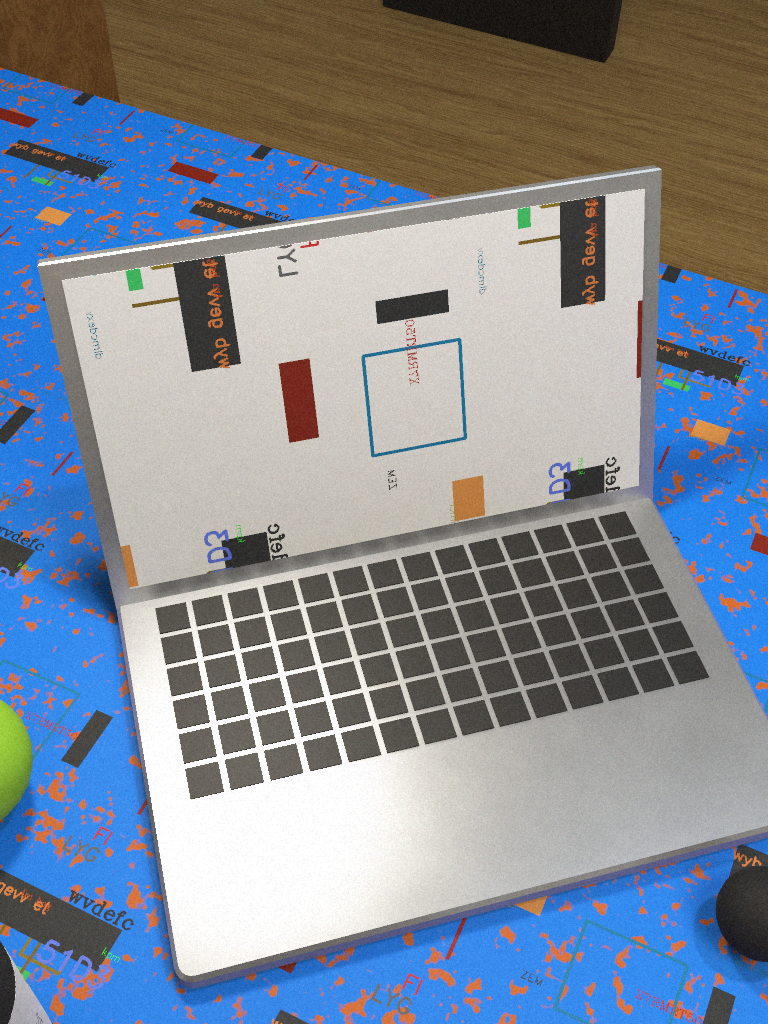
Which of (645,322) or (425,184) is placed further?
(425,184)

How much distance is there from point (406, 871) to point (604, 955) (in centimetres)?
9.4

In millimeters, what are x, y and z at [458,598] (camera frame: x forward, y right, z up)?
(642, 39, -46)

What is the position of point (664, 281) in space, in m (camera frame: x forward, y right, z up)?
(0.826, 0.190, 0.156)

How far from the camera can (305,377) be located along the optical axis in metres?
0.603

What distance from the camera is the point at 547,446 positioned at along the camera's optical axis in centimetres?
65.6

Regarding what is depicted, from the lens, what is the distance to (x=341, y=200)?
0.877 m

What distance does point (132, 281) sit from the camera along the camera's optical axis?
0.560 m

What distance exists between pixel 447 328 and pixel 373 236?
62 millimetres

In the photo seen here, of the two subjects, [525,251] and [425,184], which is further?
[425,184]

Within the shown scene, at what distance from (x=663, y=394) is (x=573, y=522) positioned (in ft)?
0.437

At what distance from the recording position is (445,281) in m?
0.598

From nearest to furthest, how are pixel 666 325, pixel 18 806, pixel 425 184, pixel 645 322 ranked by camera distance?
pixel 18 806 → pixel 645 322 → pixel 666 325 → pixel 425 184

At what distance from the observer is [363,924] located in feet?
1.747

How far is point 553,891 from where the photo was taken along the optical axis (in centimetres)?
55.0

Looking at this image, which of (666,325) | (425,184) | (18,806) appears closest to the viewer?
(18,806)

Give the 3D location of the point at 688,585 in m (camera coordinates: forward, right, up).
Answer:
(0.651, 0.162, -0.039)

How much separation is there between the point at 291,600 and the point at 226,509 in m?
0.059

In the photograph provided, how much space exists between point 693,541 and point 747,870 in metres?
0.209

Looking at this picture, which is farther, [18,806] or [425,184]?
[425,184]

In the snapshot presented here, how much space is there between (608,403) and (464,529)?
4.05 inches

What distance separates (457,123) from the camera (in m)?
2.073

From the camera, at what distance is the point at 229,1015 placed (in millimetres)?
519
